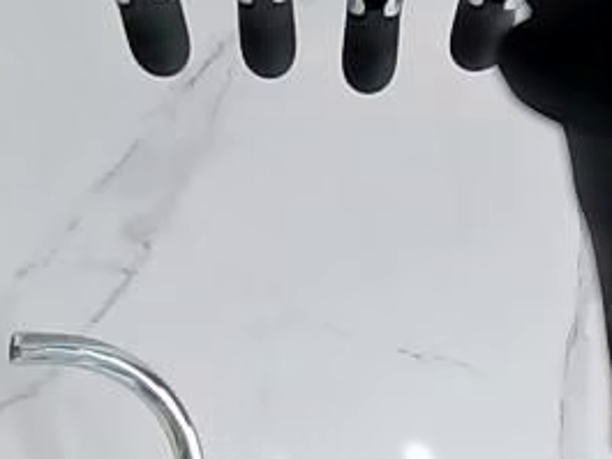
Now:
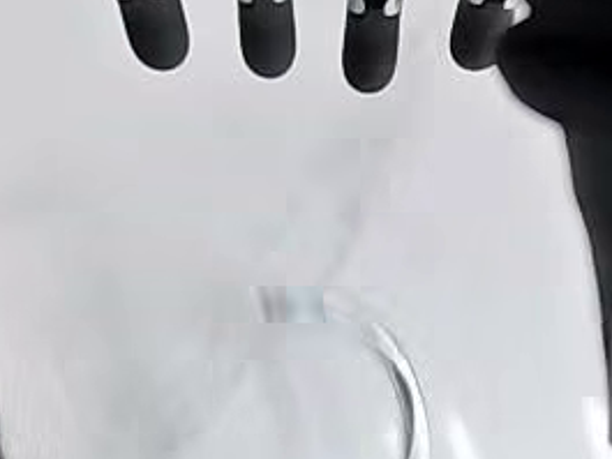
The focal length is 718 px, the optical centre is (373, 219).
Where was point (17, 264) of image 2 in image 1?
out of view
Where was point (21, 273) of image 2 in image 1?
out of view
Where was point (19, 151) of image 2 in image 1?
out of view
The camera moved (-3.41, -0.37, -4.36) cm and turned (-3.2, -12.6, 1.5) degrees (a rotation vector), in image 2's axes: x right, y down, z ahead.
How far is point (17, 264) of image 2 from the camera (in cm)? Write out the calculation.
In image 1: out of view, so can't triangulate
Depth by eye ~ 61.0 cm
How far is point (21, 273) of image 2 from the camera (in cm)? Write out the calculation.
In image 1: out of view, so can't triangulate
Depth by eye ~ 60.9 cm
